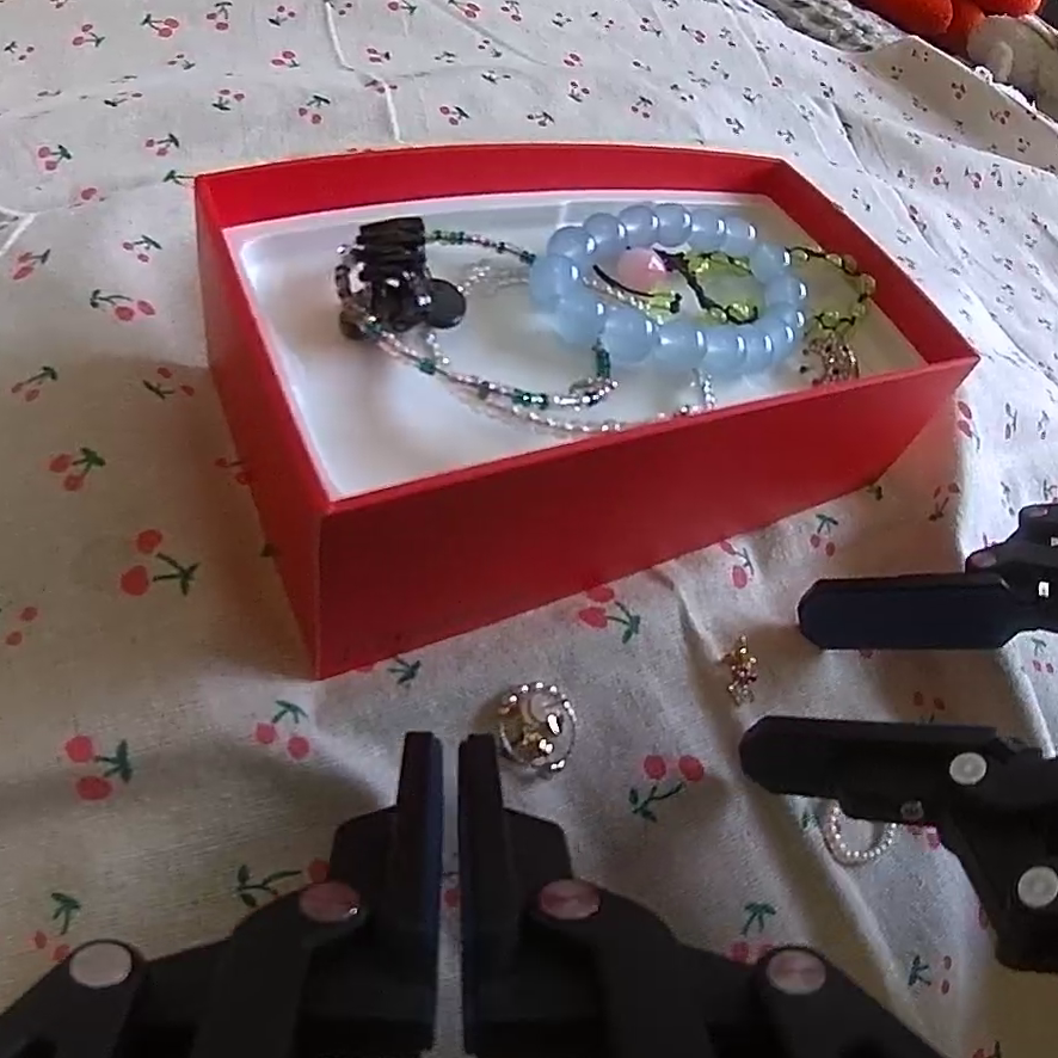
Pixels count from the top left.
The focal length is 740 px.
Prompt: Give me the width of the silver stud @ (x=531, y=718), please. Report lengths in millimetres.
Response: Around 17mm

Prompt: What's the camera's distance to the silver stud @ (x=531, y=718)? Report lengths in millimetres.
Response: Around 144mm

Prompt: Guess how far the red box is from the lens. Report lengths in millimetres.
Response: Around 115mm

